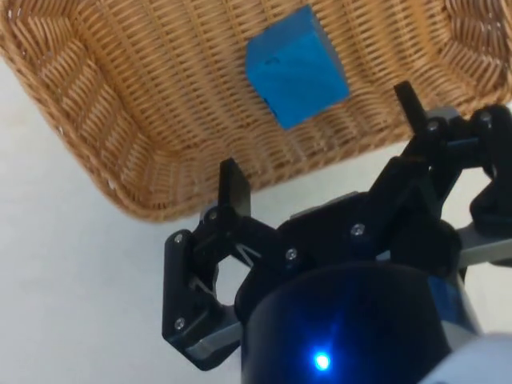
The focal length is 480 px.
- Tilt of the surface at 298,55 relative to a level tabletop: 6 deg
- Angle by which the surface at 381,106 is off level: 77 deg
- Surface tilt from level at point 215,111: 1 deg
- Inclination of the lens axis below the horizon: 54 deg
